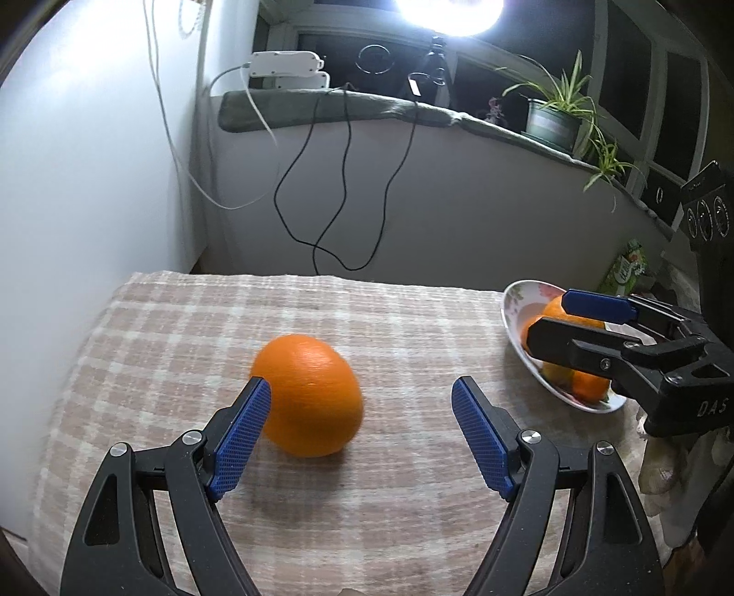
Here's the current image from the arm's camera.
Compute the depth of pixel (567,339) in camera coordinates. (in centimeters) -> Its depth is about 9.3 cm.
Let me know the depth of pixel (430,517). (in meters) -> It's about 0.131 m away.
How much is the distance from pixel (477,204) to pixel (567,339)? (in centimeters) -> They're about 52.0 cm apart.
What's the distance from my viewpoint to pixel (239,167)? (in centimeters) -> Looks like 44.2 cm.
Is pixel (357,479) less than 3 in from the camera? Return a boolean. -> false
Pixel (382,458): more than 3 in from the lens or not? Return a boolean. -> true
